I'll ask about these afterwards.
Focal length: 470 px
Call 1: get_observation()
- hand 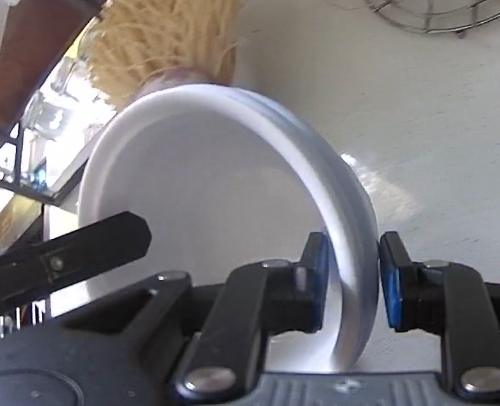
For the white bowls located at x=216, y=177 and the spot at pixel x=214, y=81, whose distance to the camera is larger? The spot at pixel x=214, y=81.
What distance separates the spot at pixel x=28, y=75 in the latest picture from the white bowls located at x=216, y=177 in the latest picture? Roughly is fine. 47 cm.
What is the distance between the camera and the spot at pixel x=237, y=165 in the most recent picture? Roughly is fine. 17 cm.
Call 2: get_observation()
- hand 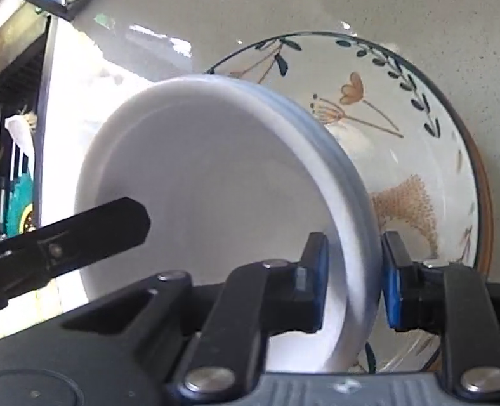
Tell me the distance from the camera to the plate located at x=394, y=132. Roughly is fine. 20 cm.
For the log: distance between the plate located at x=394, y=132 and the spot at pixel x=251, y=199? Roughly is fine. 8 cm.
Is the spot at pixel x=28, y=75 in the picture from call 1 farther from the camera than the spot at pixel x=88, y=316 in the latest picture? Yes.
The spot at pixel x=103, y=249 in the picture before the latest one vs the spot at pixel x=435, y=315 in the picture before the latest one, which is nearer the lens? The spot at pixel x=435, y=315 in the picture before the latest one.
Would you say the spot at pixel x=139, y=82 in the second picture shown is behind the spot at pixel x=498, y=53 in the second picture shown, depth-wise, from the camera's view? Yes.
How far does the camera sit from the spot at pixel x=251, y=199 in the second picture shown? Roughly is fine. 17 cm.
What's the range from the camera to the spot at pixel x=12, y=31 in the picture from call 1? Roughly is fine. 48 cm.
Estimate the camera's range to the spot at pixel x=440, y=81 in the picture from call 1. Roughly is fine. 28 cm.
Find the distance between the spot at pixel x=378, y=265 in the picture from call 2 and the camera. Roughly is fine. 12 cm.
